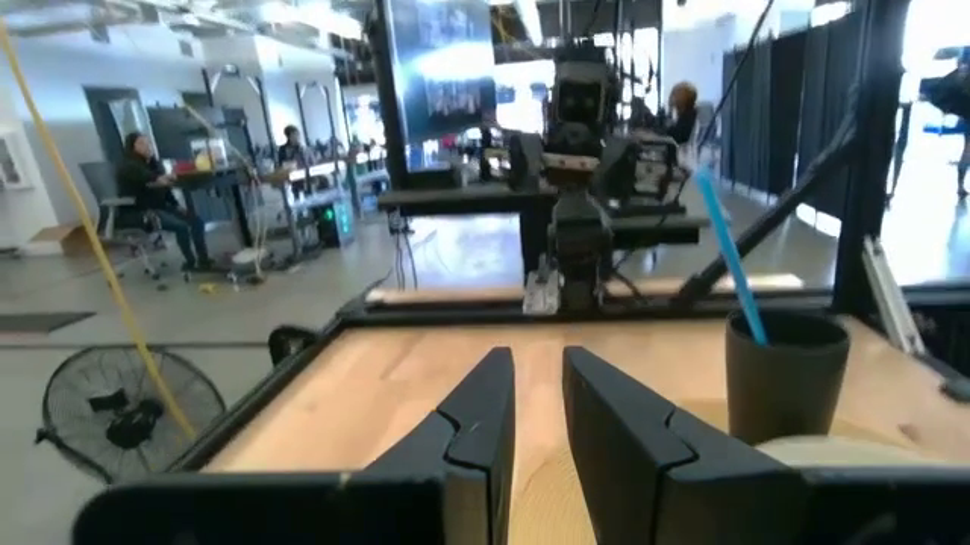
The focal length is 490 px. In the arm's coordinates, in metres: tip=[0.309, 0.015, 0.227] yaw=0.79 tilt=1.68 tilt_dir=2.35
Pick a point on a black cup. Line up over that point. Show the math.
Black cup: at (785, 373)
Going straight down, the gripper lands: below the picture
Gap right in the picture ≈ 0.176 m
Gap up in the picture ≈ 0.196 m
Picture right, in the arm's axes = (cos(yaw), sin(yaw)) = (cos(0.79), sin(0.79)) = (0.704, 0.710)
Picture up, in the arm's axes = (-sin(yaw), cos(yaw)) = (-0.710, 0.704)
Move = gap right · picture right + gap up · picture up = 0.176 · (0.704, 0.710) + 0.196 · (-0.710, 0.704) = (-0.015, 0.263) m
Goal = tip + move = (0.309, 0.015) + (-0.015, 0.263) = (0.294, 0.278) m
Length of the move = √((-0.015)² + 0.263²) = 0.263 m
Already lined up (within 0.02 m)? 0.263 ≥ 0.02, so no
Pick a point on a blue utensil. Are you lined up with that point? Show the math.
Blue utensil: at (743, 294)
Going straight down, the gripper lands: below the picture
Gap right in the picture ≈ 0.141 m
Gap up in the picture ≈ 0.187 m
Picture right, in the arm's axes = (cos(yaw), sin(yaw)) = (cos(0.79), sin(0.79)) = (0.704, 0.710)
Picture up, in the arm's axes = (-sin(yaw), cos(yaw)) = (-0.710, 0.704)
Move = gap right · picture right + gap up · picture up = 0.141 · (0.704, 0.710) + 0.187 · (-0.710, 0.704) = (-0.034, 0.232) m
Goal = tip + move = (0.309, 0.015) + (-0.034, 0.232) = (0.275, 0.247) m
Length of the move = √((-0.034)² + 0.232²) = 0.234 m
Lined up (within 0.02 m)? 0.234 ≥ 0.02, so no
